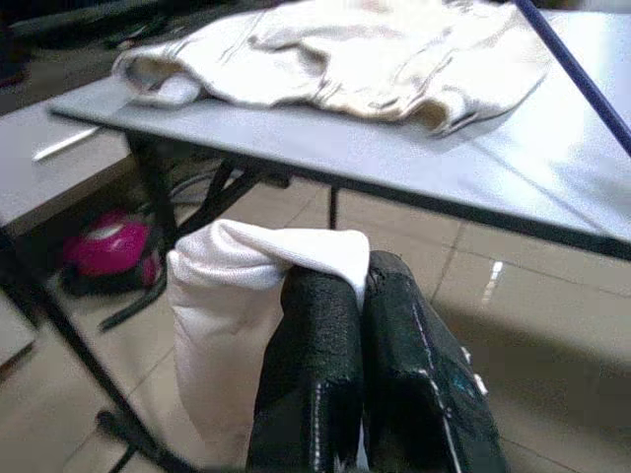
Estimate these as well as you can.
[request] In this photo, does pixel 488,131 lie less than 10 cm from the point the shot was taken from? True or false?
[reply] False.
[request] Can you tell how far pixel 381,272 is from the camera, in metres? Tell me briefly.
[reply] The camera is separated from pixel 381,272 by 0.076 m.
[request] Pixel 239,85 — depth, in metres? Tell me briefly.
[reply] Measured from the camera, pixel 239,85 is 0.404 m away.
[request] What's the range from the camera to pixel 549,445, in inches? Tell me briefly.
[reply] Along the camera's viewing axis, pixel 549,445 is 31.8 in out.
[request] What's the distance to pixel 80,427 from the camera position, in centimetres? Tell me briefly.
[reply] Pixel 80,427 has a depth from the camera of 82.7 cm.
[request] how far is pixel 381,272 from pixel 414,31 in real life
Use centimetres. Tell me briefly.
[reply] Measured point to point, pixel 414,31 and pixel 381,272 are 48.8 cm apart.
